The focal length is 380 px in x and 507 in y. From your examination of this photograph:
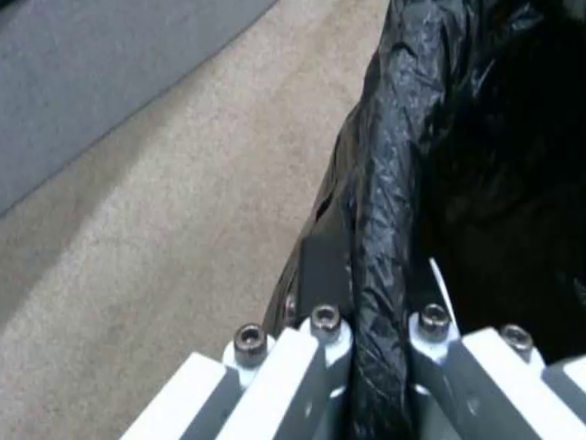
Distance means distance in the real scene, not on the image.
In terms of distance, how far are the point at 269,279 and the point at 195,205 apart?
130 mm

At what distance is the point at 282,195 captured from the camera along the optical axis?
21.00 inches

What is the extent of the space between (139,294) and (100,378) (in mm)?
79

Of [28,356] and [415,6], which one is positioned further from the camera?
[28,356]

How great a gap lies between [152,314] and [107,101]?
0.229m

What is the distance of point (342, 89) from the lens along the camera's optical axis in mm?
633

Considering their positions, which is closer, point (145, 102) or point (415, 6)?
point (415, 6)

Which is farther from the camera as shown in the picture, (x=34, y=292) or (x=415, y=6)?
(x=34, y=292)

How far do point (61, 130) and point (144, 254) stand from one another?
0.155 meters

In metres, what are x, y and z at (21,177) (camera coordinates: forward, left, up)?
(0.478, 0.327, 0.038)

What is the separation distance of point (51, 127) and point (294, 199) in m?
0.307

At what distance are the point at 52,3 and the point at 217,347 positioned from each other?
1.061 ft

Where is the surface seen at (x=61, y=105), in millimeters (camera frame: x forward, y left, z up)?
(473, 277, 103)

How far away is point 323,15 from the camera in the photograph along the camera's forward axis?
2.328ft

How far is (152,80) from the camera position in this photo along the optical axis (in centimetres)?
56.4

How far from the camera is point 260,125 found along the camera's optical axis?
23.05 inches

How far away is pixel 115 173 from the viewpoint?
0.528m

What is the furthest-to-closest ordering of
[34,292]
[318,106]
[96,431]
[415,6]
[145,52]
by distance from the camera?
[318,106] > [145,52] > [34,292] > [96,431] > [415,6]

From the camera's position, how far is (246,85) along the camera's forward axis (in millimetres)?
617

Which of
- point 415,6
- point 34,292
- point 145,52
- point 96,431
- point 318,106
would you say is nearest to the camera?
point 415,6

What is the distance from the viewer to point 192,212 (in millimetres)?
512

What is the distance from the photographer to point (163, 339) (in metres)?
0.439

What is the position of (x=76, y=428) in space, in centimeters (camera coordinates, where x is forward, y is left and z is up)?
(39.5, 21.9, -15.9)
